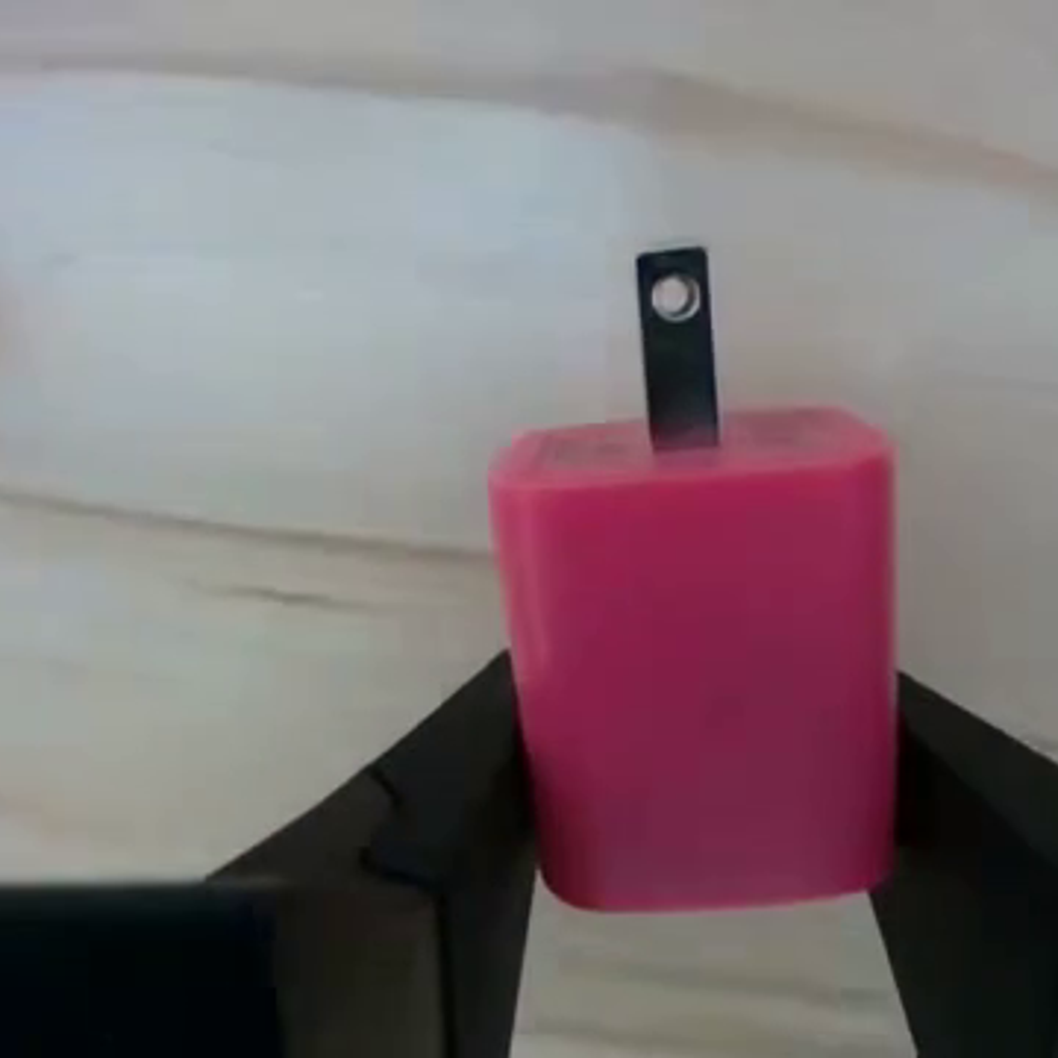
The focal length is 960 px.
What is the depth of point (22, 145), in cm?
13.7
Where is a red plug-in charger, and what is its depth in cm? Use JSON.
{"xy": [695, 524], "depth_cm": 7.5}
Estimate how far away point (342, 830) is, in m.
0.065
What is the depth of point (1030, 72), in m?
0.121
